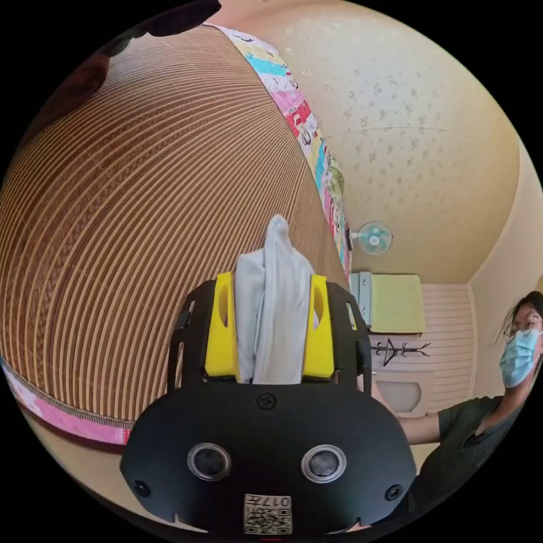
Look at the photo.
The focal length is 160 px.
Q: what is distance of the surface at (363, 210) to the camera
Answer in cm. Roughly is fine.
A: 148 cm
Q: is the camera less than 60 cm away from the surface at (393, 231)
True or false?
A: false
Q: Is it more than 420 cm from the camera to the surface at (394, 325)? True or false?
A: false
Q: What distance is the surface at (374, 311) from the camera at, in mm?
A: 2264 mm
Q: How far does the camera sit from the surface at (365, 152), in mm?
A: 942 mm
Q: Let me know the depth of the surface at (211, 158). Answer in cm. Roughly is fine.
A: 19 cm
